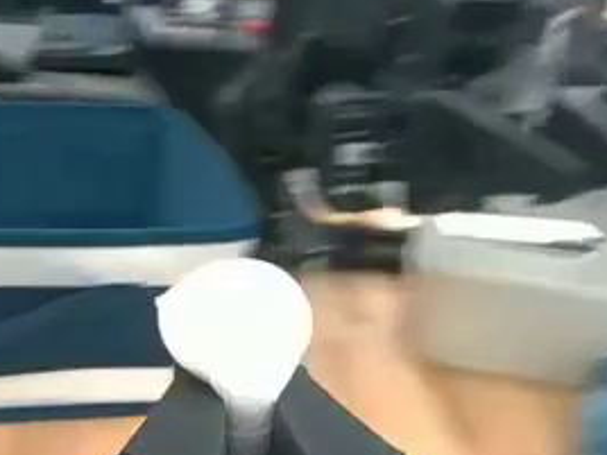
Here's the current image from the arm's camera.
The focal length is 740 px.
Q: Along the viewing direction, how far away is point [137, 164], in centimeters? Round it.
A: About 60 cm.
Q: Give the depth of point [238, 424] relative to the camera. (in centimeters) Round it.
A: That's 9 cm.
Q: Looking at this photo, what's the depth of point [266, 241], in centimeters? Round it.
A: About 68 cm from the camera.
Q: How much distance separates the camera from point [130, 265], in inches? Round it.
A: Maybe 15 in.
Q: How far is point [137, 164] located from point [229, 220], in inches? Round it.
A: It comes to 7 in.
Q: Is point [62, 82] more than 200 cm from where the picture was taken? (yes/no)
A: no
